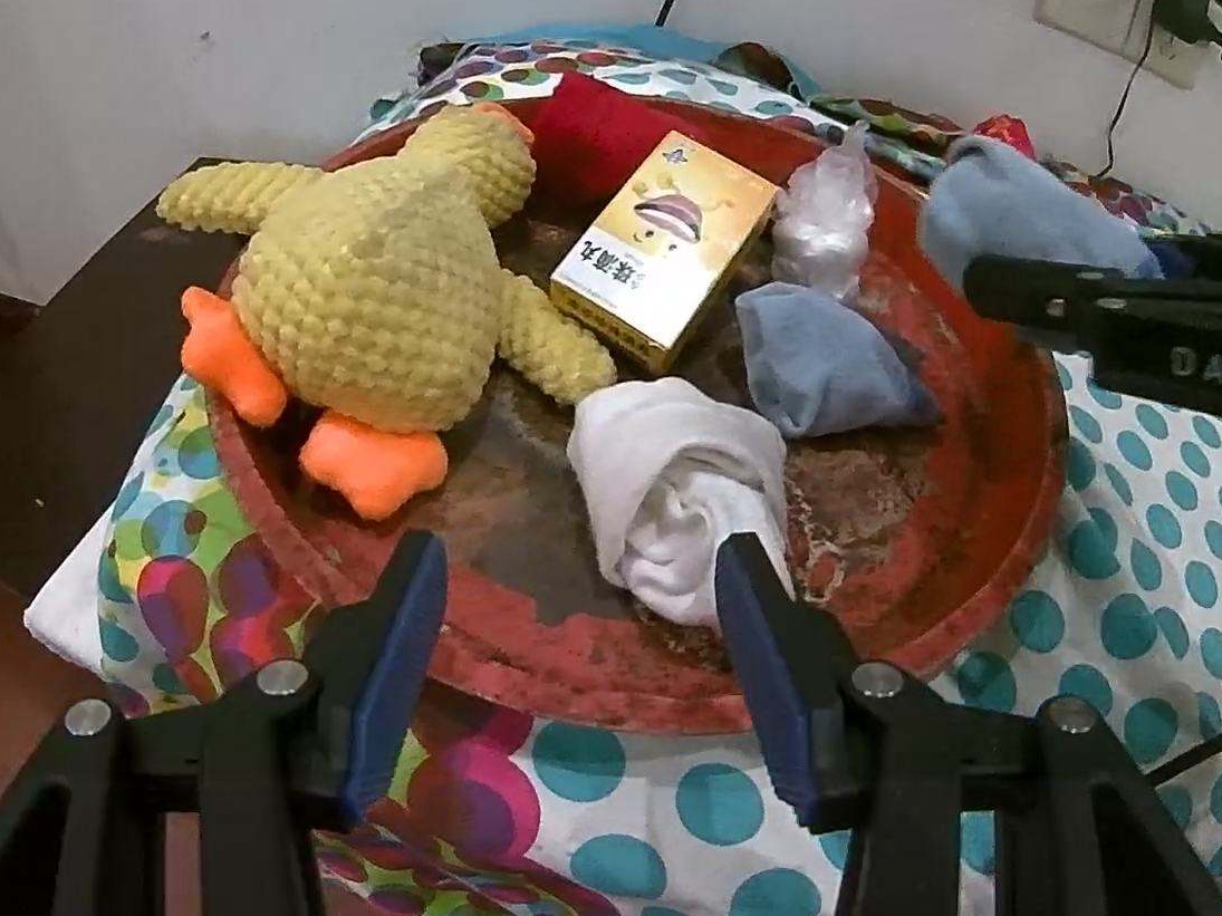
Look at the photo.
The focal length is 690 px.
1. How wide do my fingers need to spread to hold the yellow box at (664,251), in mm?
56mm.
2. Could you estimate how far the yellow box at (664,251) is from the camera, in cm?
24.6cm.
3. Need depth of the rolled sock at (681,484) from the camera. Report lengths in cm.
17.3cm.
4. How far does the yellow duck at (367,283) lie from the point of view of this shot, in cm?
18.0cm.
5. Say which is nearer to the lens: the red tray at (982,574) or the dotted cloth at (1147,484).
The red tray.
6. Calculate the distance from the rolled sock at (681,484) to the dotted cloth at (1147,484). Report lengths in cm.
24.5cm.
